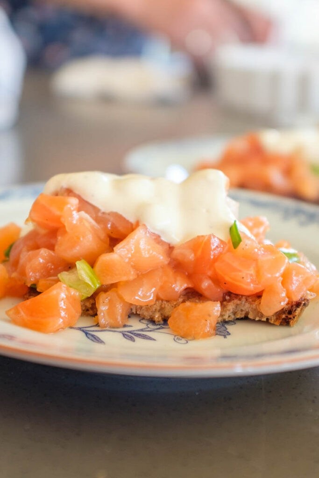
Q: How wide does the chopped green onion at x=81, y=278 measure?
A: about 11 millimeters
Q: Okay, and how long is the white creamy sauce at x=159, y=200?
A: about 77 millimeters
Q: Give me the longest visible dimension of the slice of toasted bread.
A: about 108 millimeters
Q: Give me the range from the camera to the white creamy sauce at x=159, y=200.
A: about 361 millimeters
